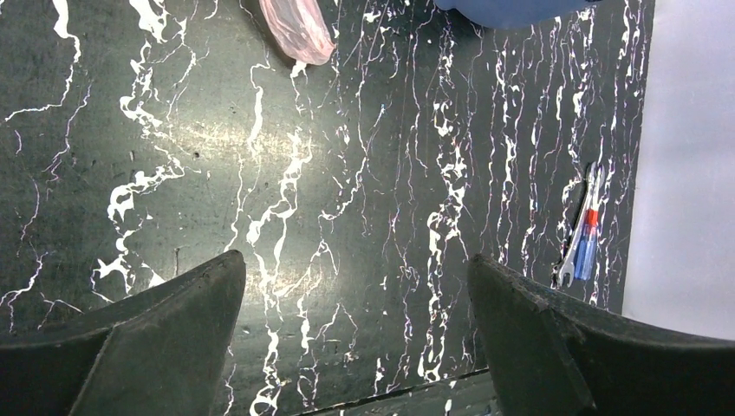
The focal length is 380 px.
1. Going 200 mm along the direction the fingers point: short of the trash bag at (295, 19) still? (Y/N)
Y.
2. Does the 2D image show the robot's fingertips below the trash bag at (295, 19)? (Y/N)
Y.
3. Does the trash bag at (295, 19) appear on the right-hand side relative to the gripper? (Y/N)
N.
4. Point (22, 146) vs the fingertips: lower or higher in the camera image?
Higher.
